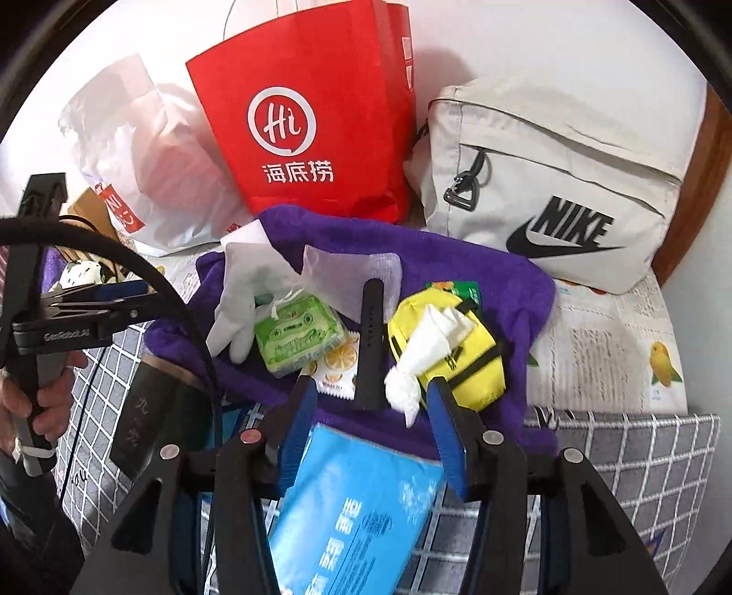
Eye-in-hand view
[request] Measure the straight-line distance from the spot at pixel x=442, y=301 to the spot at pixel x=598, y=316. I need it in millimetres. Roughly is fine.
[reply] 201mm
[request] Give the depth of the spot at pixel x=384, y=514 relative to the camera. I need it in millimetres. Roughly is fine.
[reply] 132mm
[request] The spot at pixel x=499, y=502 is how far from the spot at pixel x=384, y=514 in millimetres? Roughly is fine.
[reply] 111mm
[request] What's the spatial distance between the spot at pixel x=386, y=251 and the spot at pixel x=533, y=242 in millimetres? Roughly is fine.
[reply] 159mm
